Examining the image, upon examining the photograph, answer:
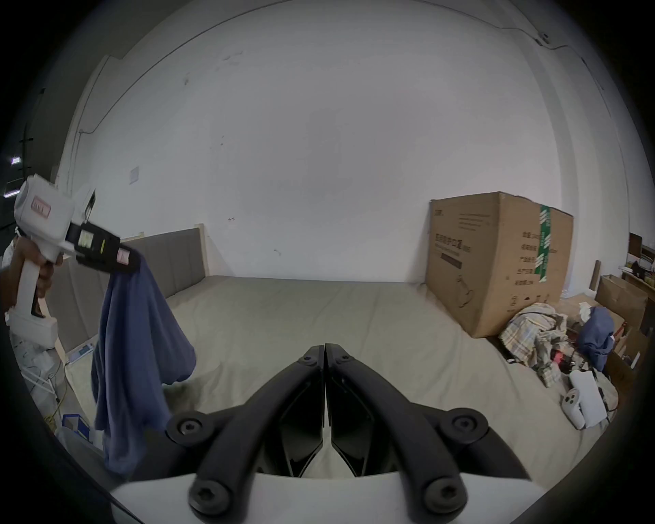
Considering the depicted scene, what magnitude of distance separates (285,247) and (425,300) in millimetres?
853

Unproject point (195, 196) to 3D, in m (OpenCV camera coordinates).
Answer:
(-0.990, -0.498, 1.183)

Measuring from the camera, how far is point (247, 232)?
1195mm

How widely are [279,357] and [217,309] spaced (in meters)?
0.44

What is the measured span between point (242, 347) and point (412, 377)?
50.3 cm

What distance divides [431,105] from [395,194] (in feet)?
2.21

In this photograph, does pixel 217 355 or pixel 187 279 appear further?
pixel 187 279

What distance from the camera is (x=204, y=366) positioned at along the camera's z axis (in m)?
0.42

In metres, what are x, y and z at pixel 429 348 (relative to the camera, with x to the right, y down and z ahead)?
(0.317, 0.269, 0.514)

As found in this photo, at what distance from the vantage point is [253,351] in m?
0.52

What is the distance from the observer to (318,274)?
3.923 ft

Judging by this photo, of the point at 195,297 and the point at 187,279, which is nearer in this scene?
the point at 195,297

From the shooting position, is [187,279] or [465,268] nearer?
[465,268]

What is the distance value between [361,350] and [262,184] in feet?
3.51

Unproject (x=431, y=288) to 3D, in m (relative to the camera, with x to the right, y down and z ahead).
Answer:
(0.590, 0.148, 0.998)

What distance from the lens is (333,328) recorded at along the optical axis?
0.66 m

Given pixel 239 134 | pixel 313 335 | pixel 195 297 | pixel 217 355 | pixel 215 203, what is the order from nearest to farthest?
pixel 217 355
pixel 313 335
pixel 195 297
pixel 239 134
pixel 215 203

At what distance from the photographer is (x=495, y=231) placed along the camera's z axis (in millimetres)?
448

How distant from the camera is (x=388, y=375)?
1.414 ft

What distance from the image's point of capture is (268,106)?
0.97 m

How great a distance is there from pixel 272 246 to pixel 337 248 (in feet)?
1.35

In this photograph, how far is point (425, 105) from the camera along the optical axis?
836 mm

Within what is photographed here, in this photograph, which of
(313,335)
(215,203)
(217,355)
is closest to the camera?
(217,355)
